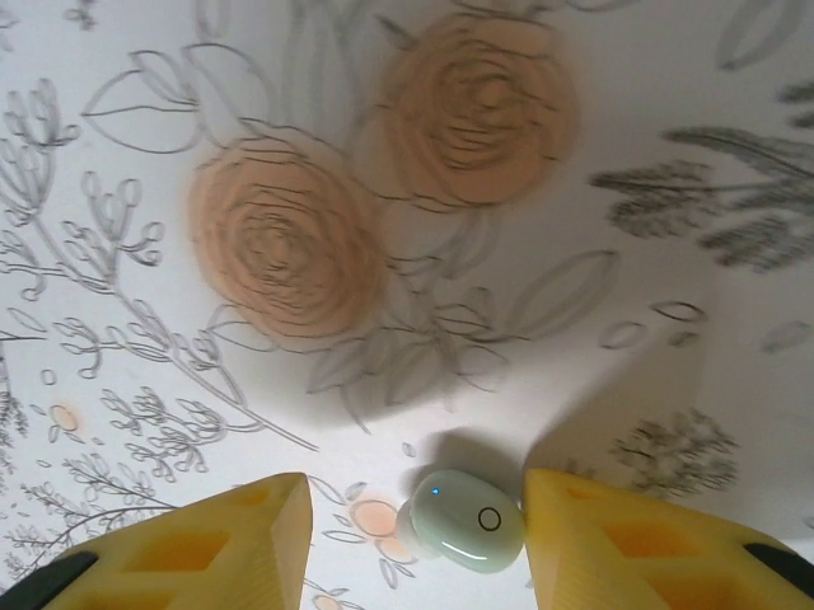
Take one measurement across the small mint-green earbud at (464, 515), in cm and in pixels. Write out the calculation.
True size ≈ 1.6 cm
Opposite edges: (453, 561), (474, 476)
Size in the image = √((474 - 453)² + (561 - 476)²) = 88 px
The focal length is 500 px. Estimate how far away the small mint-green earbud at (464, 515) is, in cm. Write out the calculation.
Depth = focal length · true size / size in the image = 500 · 1.6 / 88 = 9.1 cm
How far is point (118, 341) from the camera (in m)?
0.116
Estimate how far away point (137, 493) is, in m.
0.142
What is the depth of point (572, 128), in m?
0.067
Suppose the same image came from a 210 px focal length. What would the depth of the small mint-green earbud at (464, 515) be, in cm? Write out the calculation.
Depth = focal length · true size / size in the image = 210 · 1.6 / 88 = 3.8 cm
